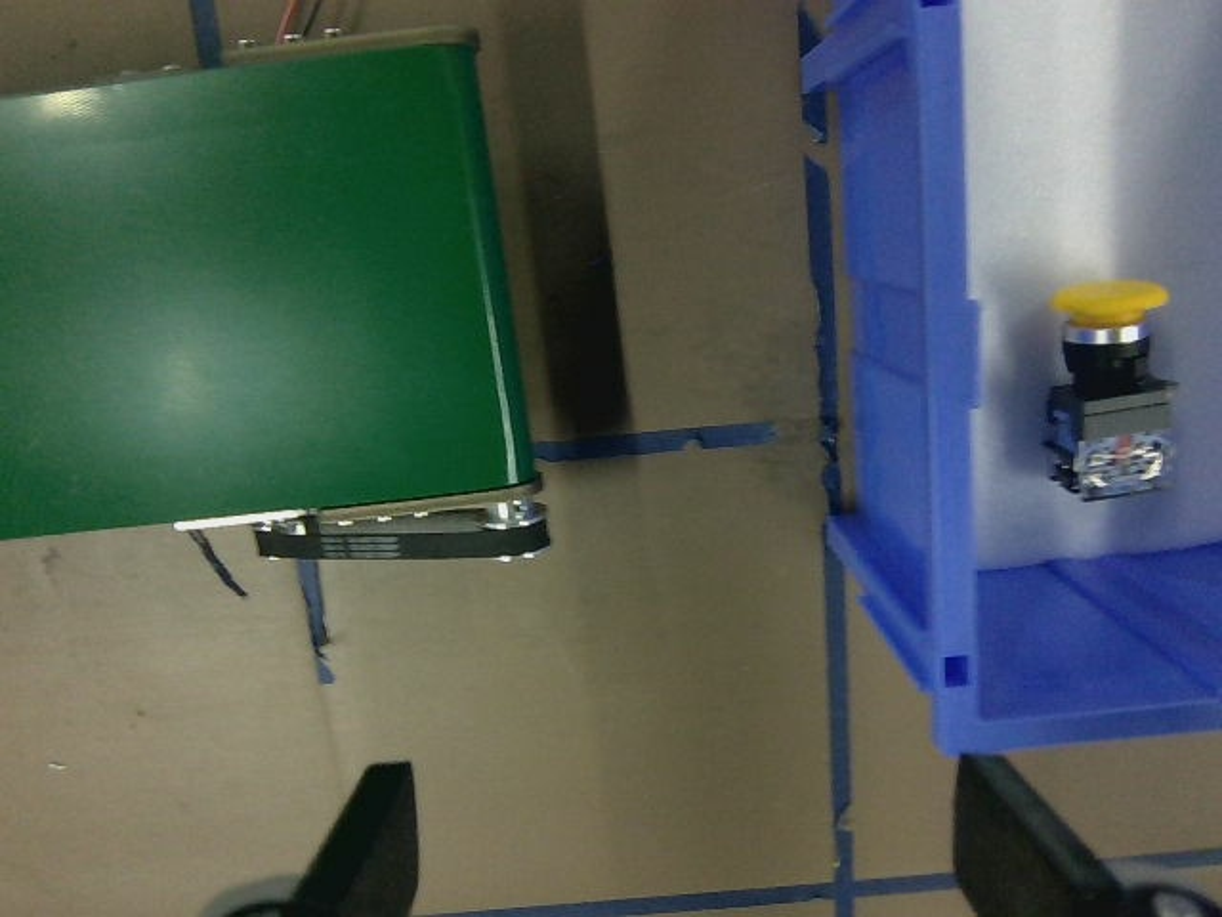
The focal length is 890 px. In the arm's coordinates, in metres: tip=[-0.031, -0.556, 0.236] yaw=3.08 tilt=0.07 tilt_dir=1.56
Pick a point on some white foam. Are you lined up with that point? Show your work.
White foam: at (1093, 94)
Spot straight below the gripper: (640, 492)
Error right in the image ≈ 0.171 m
Error up in the image ≈ 0.157 m
Image right, in the arm's axes = (cos(yaw), sin(yaw)) = (cos(3.08), sin(3.08)) = (-0.998, 0.062)
Image up, in the arm's axes = (-sin(yaw), cos(yaw)) = (-0.062, -0.998)
Move = error right × image right + error up × image up = 0.171 × (-0.998, 0.062) + 0.157 × (-0.062, -0.998) = (-0.180, -0.146) m
Goal = tip + move = (-0.031, -0.556) + (-0.180, -0.146) = (-0.211, -0.702) m
Length of the move = √((-0.180)² + (-0.146)²) = 0.232 m
Lined up (within 0.02 m)? 0.232 ≥ 0.02, so no
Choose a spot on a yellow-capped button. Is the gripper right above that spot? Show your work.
Yellow-capped button: at (1114, 304)
Spot straight below the gripper: (640, 492)
Error right in the image ≈ 0.179 m
Error up in the image ≈ 0.079 m
Image right, in the arm's axes = (cos(yaw), sin(yaw)) = (cos(3.08), sin(3.08)) = (-0.998, 0.062)
Image up, in the arm's axes = (-sin(yaw), cos(yaw)) = (-0.062, -0.998)
Move = error right × image right + error up × image up = 0.179 × (-0.998, 0.062) + 0.079 × (-0.062, -0.998) = (-0.184, -0.068) m
Goal = tip + move = (-0.031, -0.556) + (-0.184, -0.068) = (-0.215, -0.624) m
Length of the move = √((-0.184)² + (-0.068)²) = 0.196 m
Lined up (within 0.02 m)? 0.196 ≥ 0.02, so no
